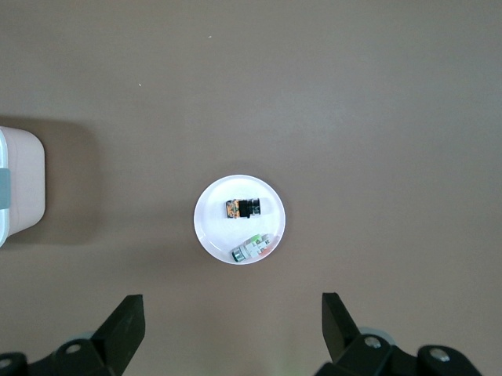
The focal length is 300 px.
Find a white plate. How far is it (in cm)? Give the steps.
Position in the image: (220, 234)
Endpoints: (194, 219), (285, 219)
Size in pixels = 285 - 194 = 91 px
Actual size ≈ 18.5 cm
Distance = focal length × actual size / size in pixels = 300 × 18.5 / 91 = 61.0 cm
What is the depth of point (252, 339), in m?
0.660
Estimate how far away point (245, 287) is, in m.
0.647
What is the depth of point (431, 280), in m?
0.645
